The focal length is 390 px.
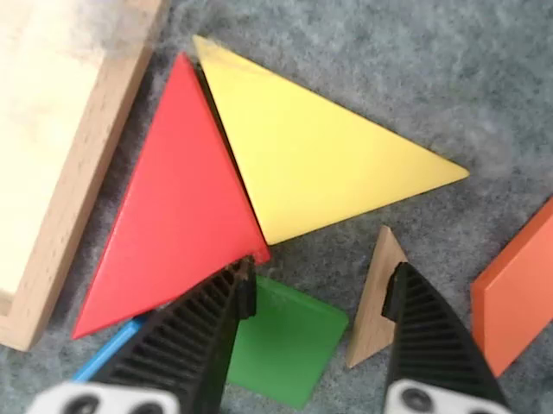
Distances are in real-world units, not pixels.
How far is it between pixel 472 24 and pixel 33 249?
15.7 centimetres

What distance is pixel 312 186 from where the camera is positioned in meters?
0.124

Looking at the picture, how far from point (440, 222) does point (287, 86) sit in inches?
2.78

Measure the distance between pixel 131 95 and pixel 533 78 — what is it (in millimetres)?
132

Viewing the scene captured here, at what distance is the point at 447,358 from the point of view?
85 millimetres

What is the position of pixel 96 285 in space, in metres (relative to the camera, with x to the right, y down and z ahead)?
(-0.054, 0.026, 0.122)

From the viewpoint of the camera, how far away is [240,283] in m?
0.105

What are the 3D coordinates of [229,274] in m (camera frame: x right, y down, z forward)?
(-0.012, 0.020, 0.110)

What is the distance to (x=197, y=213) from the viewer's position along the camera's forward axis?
122 millimetres

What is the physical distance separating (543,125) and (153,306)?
0.143 m

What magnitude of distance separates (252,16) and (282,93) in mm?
28

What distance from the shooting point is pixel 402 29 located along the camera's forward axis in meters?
0.129

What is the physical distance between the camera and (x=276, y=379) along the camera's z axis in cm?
12.8

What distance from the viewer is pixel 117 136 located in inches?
4.89

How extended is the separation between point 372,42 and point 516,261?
86 millimetres

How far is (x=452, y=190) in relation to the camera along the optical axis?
13.6 cm

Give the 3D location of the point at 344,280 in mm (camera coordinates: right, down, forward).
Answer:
(25, 28, 137)

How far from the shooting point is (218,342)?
0.088m
